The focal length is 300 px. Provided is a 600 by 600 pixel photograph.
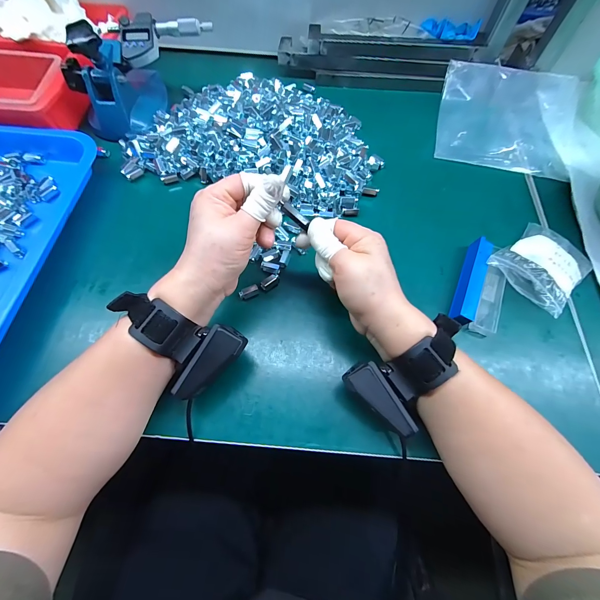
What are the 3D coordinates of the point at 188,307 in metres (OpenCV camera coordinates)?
(-0.090, 0.006, 0.240)

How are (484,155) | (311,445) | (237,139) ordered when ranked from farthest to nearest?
(484,155) > (237,139) > (311,445)

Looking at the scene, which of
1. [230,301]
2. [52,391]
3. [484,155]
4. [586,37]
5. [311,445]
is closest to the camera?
[52,391]

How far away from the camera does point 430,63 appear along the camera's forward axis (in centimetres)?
46.9

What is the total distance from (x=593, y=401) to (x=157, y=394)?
41.3 centimetres

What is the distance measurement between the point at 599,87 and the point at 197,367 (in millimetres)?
652

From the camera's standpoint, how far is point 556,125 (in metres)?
0.44

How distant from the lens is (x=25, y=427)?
211 millimetres

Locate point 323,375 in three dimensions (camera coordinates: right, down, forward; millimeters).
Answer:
(23, 75, 297)

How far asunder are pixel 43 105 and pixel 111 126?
0.235 feet

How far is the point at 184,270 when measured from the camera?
0.785 ft

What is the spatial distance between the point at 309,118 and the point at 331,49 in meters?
0.16

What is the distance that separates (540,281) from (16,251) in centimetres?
57.4

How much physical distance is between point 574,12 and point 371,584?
808 millimetres

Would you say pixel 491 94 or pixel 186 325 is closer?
pixel 186 325

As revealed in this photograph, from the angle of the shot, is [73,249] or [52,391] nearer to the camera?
[52,391]

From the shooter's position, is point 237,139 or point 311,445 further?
point 237,139

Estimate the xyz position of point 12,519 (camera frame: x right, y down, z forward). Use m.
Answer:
(-0.193, 0.147, 0.200)

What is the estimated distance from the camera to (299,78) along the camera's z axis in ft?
1.65

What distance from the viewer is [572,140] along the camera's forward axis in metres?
0.46

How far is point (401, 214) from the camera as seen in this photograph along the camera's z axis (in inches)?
15.28

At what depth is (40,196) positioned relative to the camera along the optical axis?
373mm

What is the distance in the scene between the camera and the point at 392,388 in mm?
251
